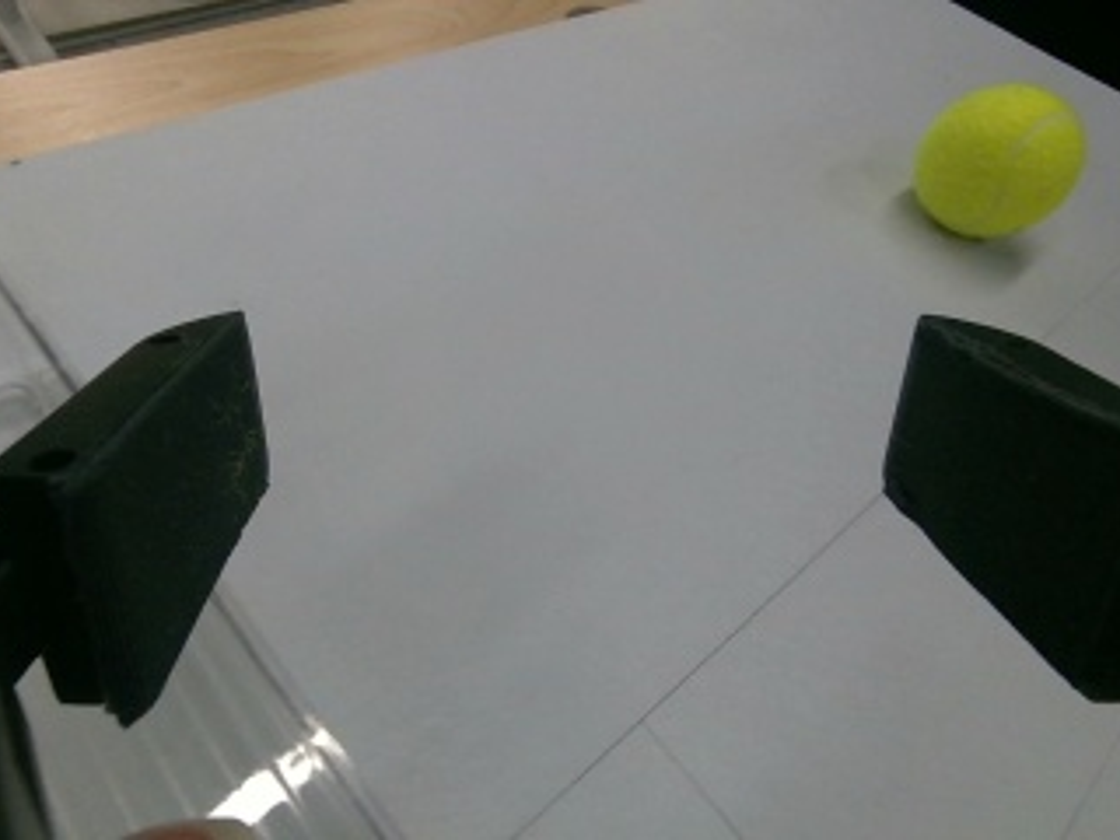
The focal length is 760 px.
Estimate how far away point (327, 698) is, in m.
0.19
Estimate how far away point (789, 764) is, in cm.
19.6
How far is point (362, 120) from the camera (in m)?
0.34
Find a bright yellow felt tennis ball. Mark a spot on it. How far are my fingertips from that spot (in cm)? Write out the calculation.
Where the fingertips would meet: at (561, 387), depth ≈ 10.8 cm
Bright yellow felt tennis ball: at (999, 162), depth ≈ 32.1 cm
Forward = object depth - fingertip depth = 32.1 - 10.8 = 21.3 cm
Right of the fingertips ≈ 19.6 cm
Down from the fingertips ≈ -10.5 cm
Total distance = √(forward² + right² + down²) = √(21.3² + 19.6² + (-10.5)²) = 30.8 cm
